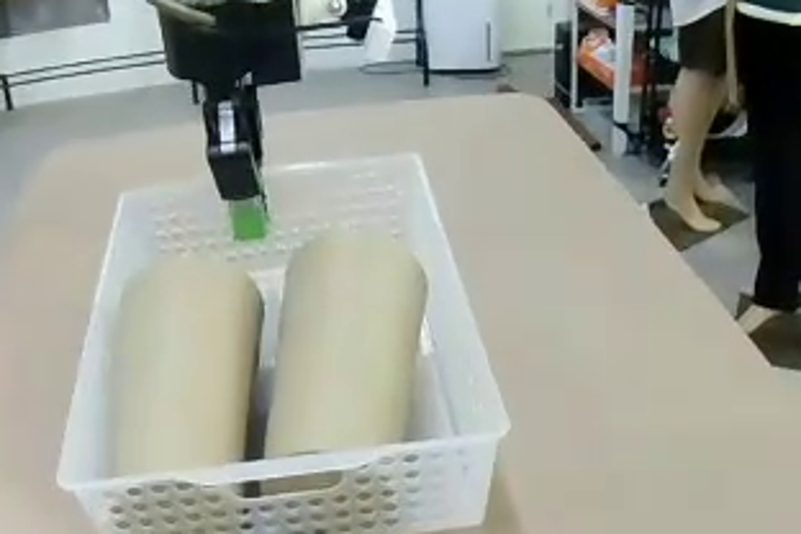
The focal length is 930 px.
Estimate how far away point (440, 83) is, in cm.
381.9
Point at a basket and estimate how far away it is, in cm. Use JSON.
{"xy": [427, 483], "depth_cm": 44.1}
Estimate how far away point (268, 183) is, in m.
0.62
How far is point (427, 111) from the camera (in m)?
1.03
